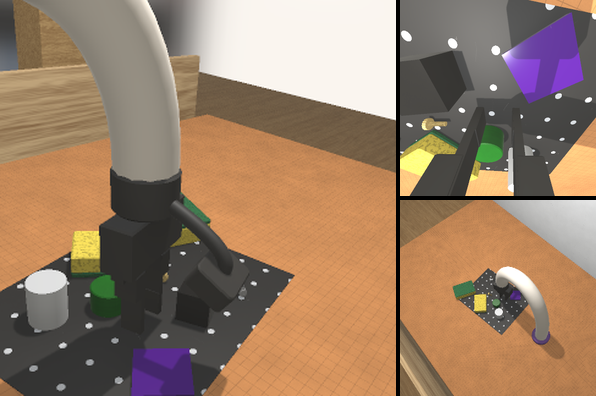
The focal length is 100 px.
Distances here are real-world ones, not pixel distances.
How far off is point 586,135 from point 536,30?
0.16m

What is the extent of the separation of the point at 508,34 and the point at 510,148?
0.16 m

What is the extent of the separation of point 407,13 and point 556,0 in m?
0.11

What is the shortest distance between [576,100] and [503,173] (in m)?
0.21

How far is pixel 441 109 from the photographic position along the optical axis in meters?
0.08

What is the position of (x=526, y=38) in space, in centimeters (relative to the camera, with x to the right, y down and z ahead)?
(2.4, -4.9, 8.0)

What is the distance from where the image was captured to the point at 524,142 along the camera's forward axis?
0.496ft

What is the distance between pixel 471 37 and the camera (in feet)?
0.28

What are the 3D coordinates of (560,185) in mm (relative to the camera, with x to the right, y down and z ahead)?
(158, 220, 234)

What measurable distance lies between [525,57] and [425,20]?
0.264ft

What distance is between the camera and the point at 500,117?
0.13 metres

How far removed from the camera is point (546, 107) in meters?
0.11

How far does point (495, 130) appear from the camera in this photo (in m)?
0.13

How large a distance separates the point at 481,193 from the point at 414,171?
22.2 centimetres

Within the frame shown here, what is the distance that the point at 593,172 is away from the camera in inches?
7.44

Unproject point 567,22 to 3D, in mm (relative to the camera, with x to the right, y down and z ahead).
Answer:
(49, -53, 65)

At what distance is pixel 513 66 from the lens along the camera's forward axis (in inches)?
3.37

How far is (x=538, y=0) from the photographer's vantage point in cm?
6.8
